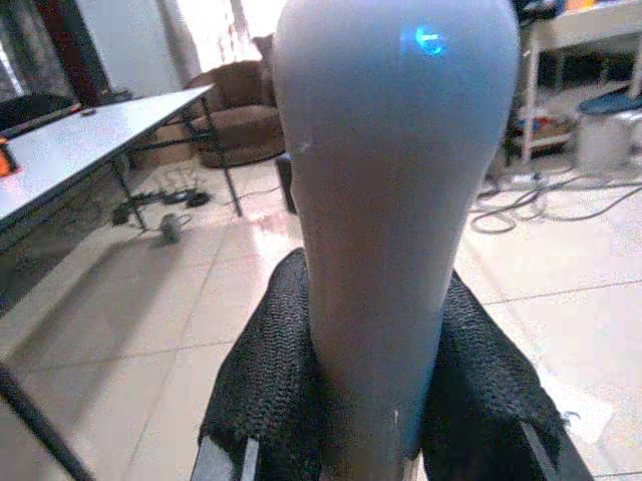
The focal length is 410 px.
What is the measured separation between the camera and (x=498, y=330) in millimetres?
76

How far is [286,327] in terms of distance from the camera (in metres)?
0.063

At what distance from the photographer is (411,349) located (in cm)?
5.7

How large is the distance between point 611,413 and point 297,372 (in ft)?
3.447

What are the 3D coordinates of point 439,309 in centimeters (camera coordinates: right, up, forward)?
(1.6, -0.9, 5.6)

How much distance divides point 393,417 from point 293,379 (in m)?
0.017

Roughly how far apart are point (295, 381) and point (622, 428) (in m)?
1.037

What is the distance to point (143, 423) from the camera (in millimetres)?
1038

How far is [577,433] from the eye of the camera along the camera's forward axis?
0.832m

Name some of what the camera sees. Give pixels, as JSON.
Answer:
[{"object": "dustpan handle", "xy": [386, 200]}]

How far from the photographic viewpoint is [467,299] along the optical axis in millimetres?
73

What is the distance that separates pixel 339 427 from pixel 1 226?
817 mm

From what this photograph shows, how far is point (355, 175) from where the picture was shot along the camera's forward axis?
53 mm

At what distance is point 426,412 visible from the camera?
65 mm

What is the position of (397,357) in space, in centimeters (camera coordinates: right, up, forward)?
(1.0, -1.6, 5.7)
